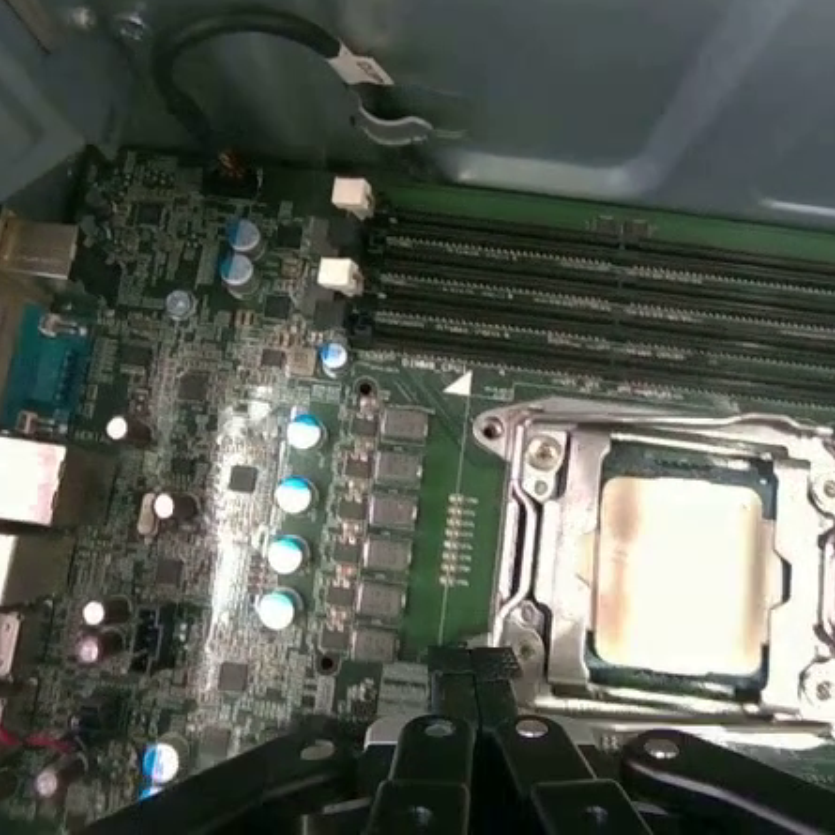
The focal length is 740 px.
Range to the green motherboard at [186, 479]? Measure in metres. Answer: 0.185
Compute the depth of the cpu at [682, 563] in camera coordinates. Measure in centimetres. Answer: 17.4
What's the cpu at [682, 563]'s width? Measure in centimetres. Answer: 4.1
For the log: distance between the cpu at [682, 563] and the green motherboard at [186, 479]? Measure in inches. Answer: 4.8
